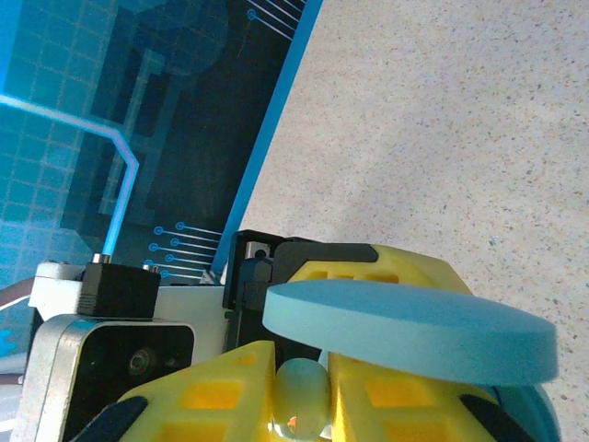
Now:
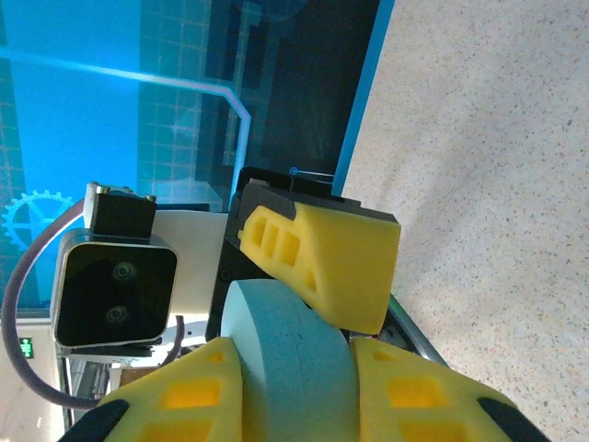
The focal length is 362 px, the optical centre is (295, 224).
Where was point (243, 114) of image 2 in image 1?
[130, 161]
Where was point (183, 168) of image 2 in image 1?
[46, 212]
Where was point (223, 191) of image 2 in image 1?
[94, 242]
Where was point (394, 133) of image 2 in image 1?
[289, 198]
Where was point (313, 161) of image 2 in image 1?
[202, 218]
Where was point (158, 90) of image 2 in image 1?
[27, 119]
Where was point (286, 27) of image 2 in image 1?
[188, 82]
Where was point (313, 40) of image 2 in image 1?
[214, 100]
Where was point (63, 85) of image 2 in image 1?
out of view
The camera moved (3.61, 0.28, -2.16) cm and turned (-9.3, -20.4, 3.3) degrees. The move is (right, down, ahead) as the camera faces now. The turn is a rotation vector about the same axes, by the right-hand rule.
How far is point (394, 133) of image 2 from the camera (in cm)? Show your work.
Match in image 1: (289, 198)
Lens distortion: small
With the camera's turn undone = (289, 198) rotated by (9.3, 20.4, -3.3) degrees = (421, 130)
Disparity in x = 421 - 394 = 27 px
Pixels from centre = 421 - 295 = 126 px
Depth = (focal length * move right - pixels from centre * move ahead) / disparity = (362 * 3.61 - 126 * (-2.16)) / 27 = (1306.82 - (-272.16)) / 27 = 1578.98 / 27 = 58.5 cm
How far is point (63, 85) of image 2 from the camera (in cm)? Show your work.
Match in image 1: out of view, so can't triangulate
Depth by eye ~ 60.6 cm
